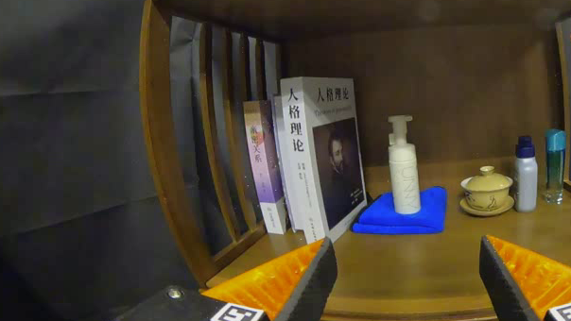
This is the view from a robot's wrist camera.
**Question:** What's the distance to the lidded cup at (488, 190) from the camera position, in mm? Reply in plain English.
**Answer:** The range from the camera to the lidded cup at (488, 190) is 366mm.

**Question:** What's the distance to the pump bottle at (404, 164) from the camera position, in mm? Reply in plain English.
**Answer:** The range from the camera to the pump bottle at (404, 164) is 436mm.

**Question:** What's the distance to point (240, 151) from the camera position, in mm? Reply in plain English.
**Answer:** The range from the camera to point (240, 151) is 454mm.

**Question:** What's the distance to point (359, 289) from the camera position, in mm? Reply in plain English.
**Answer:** The range from the camera to point (359, 289) is 310mm.

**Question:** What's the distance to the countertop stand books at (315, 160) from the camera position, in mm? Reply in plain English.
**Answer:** The range from the camera to the countertop stand books at (315, 160) is 397mm.

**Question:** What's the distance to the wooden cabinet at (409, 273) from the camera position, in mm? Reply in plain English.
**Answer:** The range from the camera to the wooden cabinet at (409, 273) is 316mm.

